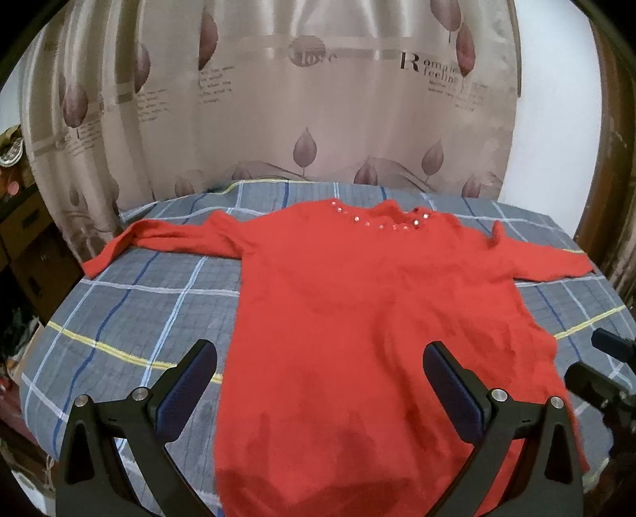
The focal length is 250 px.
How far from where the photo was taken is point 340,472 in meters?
0.122

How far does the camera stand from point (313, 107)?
0.421 meters

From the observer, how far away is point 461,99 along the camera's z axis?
1.163 ft

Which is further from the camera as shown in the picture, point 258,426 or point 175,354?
point 175,354

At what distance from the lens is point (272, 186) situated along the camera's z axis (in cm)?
49.7

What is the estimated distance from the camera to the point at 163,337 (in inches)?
8.47

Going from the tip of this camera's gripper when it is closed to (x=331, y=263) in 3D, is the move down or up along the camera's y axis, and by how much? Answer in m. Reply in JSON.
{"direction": "up", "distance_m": 0.041}

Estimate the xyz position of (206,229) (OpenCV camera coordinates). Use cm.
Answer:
(-17.2, -6.0, 34.4)

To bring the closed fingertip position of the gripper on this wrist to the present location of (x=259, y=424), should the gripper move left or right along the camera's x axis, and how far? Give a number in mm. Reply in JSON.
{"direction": "left", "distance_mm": 43}

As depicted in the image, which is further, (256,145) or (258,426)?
(256,145)

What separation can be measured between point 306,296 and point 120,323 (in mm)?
236

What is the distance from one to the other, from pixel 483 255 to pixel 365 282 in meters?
0.191

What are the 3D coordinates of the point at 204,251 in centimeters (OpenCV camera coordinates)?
(-16.5, -2.6, 32.8)

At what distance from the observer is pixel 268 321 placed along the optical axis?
23.3cm

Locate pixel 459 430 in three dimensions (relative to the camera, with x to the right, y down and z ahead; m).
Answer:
(0.052, 0.059, 0.063)

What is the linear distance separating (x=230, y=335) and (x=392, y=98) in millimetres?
494

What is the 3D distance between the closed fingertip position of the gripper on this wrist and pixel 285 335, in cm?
9.9

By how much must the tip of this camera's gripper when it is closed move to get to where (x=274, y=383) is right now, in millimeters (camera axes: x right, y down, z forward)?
(-35, 58, 49)

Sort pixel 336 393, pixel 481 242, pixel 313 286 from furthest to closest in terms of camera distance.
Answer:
1. pixel 481 242
2. pixel 313 286
3. pixel 336 393

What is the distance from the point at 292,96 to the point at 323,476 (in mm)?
567

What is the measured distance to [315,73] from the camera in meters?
0.371

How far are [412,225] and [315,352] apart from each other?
0.283 meters

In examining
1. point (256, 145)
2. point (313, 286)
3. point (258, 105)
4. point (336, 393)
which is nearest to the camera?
point (336, 393)

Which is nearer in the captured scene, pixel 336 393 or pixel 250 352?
pixel 336 393

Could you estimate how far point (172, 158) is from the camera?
466 mm

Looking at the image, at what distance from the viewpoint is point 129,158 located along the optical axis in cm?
43.3

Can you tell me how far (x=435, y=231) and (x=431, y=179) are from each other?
8.05 inches
